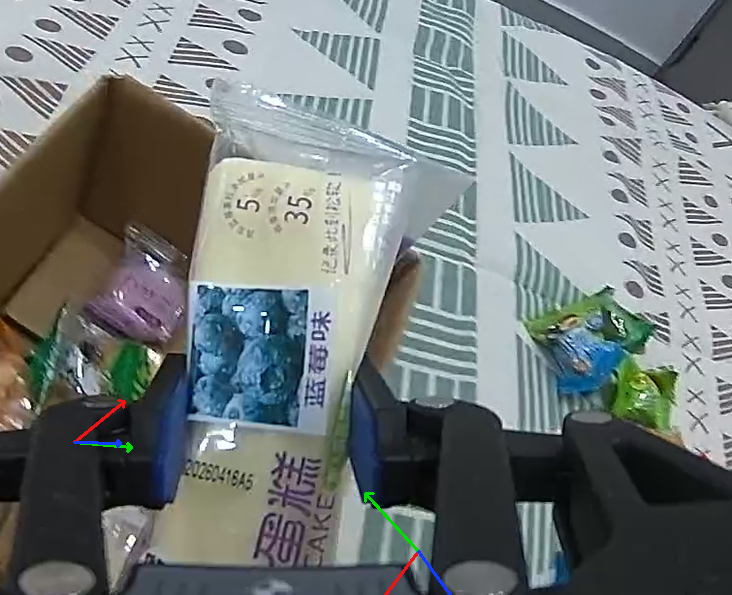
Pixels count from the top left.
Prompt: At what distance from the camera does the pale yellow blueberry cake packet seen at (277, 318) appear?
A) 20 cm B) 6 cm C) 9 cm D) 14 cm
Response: D) 14 cm

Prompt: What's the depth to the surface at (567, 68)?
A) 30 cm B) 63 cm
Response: B) 63 cm

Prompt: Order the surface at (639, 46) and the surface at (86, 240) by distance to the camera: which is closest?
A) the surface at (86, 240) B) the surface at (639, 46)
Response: A) the surface at (86, 240)

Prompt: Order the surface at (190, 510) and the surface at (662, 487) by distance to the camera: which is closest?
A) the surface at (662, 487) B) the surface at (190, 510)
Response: A) the surface at (662, 487)

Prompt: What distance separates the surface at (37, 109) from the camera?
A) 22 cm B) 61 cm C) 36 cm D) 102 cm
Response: C) 36 cm

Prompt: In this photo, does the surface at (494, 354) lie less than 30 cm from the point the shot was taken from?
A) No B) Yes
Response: A) No

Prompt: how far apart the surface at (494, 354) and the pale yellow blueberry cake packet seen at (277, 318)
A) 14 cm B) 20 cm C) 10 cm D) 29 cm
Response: D) 29 cm

